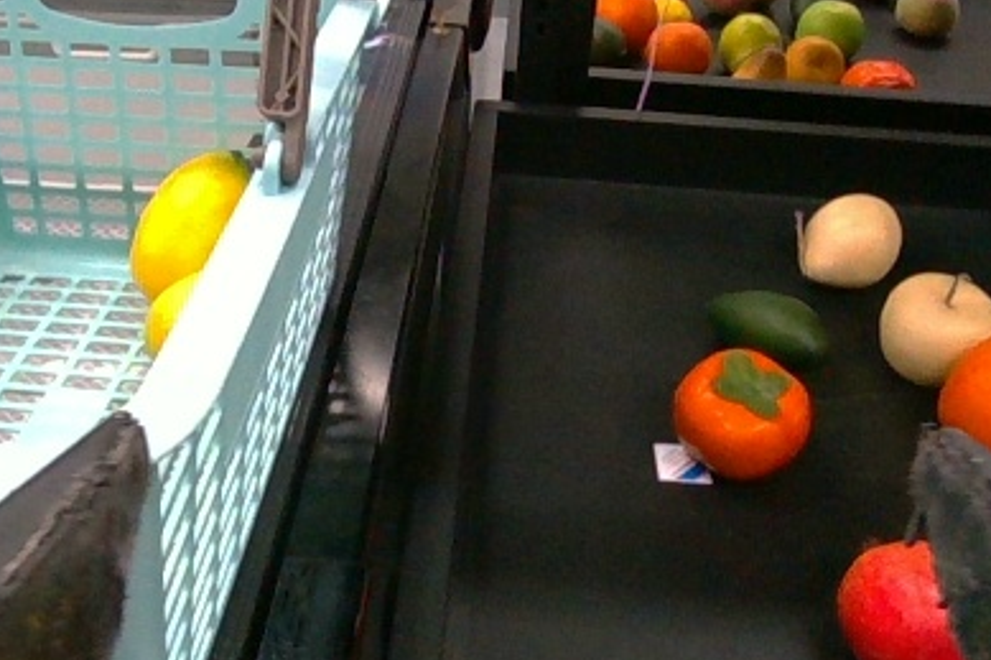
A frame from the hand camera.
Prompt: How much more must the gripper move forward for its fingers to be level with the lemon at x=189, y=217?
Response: approximately 35.9 centimeters

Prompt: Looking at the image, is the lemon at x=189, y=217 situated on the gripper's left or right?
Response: left

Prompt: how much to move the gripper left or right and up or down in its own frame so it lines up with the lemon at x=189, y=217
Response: 12.9 centimeters to the left; 16.9 centimeters down

